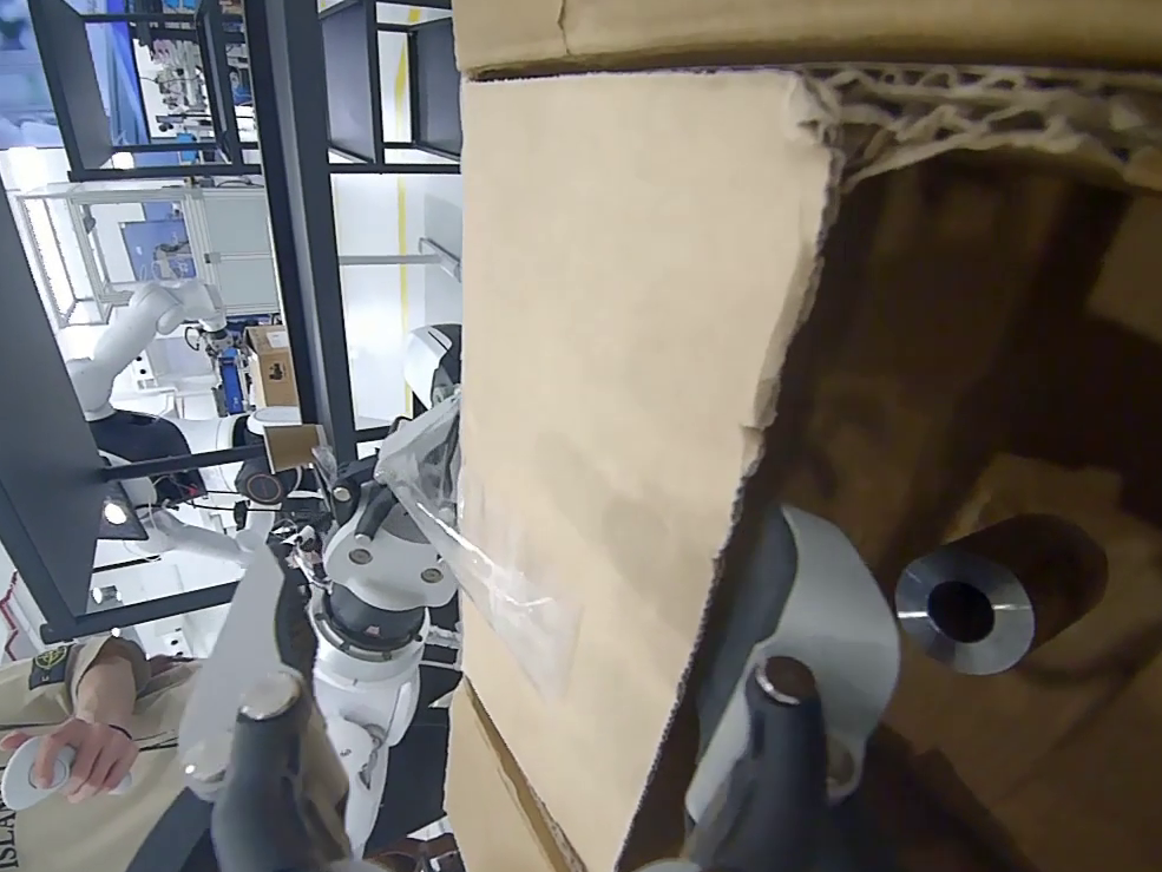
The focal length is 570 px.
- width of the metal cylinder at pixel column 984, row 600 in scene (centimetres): 3.3
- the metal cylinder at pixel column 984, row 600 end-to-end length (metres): 0.063
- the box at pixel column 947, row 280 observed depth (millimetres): 183
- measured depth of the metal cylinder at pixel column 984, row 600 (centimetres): 16.0
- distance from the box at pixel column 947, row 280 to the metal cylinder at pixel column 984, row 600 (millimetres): 106
